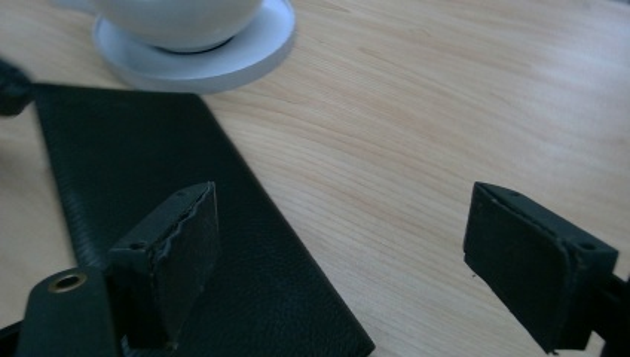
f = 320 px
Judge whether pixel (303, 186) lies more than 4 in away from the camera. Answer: yes
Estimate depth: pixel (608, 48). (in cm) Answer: 30.2
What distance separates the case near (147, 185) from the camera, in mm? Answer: 159
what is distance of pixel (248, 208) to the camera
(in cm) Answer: 16.8
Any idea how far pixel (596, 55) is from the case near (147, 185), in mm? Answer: 385
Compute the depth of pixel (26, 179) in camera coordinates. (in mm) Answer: 193
